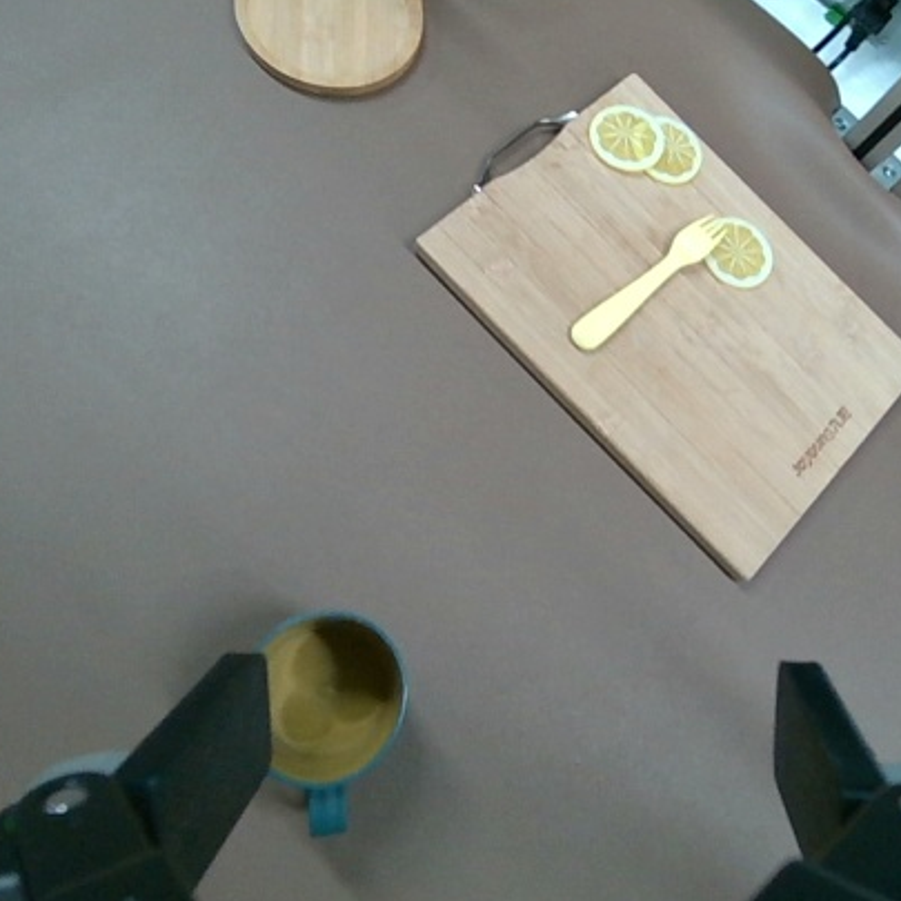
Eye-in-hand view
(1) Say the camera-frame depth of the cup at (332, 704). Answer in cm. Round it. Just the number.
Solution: 47
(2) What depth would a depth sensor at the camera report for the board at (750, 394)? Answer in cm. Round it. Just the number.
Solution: 63
